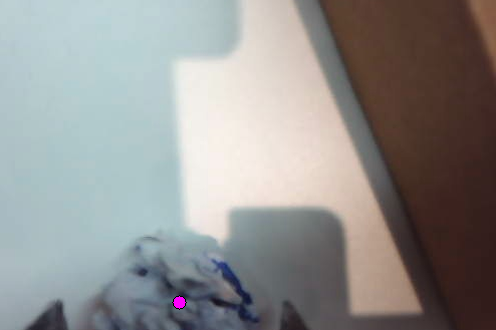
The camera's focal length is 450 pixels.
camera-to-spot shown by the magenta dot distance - 5 in
